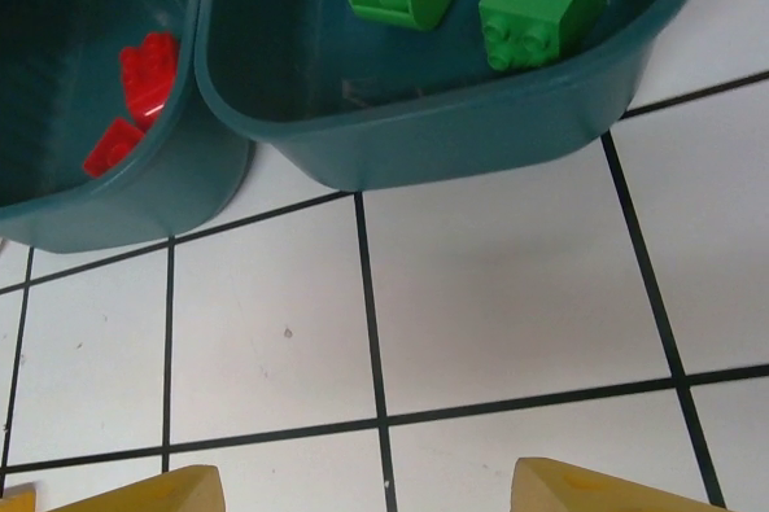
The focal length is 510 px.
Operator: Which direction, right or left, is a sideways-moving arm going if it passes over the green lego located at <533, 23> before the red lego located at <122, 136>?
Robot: left
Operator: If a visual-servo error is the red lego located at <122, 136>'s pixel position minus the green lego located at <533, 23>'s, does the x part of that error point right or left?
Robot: left
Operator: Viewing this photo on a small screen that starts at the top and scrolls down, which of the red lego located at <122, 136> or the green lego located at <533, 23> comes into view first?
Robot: the green lego
